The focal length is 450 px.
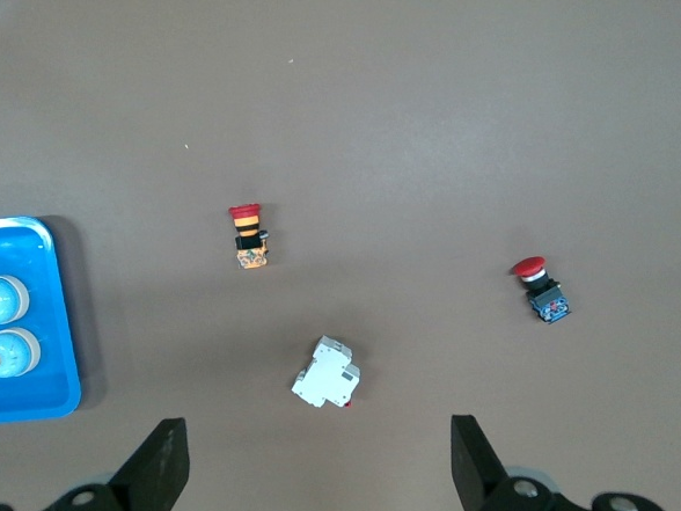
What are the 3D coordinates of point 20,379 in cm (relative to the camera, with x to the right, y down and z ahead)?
(-43.6, 16.9, 61.1)

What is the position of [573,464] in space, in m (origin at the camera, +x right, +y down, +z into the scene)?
(0.314, 0.280, 0.587)

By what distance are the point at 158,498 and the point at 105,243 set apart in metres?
0.530

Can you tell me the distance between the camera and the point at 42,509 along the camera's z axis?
0.635m

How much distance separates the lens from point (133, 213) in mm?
577

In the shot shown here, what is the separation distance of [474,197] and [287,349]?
307mm

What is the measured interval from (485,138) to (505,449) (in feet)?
1.335

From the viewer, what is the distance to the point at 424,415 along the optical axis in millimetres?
590

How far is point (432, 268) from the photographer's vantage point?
0.566 metres

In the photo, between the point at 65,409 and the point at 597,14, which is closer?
the point at 597,14

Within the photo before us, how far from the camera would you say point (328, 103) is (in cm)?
54.8

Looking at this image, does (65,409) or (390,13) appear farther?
(65,409)

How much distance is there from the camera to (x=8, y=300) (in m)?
0.570

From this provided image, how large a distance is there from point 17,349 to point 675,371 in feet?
2.785

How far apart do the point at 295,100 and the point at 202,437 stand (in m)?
0.462

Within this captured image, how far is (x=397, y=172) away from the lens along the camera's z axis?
554 millimetres

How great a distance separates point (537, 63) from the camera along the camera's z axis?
1.735 ft

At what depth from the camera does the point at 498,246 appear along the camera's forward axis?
0.558m

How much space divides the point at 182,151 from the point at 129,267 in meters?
0.166

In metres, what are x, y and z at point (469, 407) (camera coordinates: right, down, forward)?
(0.171, 0.201, 0.585)

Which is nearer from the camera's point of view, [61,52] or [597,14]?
[597,14]
